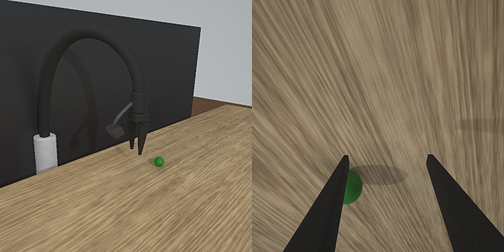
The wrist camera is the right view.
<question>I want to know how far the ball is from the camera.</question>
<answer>15.5 centimeters</answer>
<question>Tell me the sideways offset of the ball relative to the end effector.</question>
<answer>Left by 3.1 centimeters</answer>
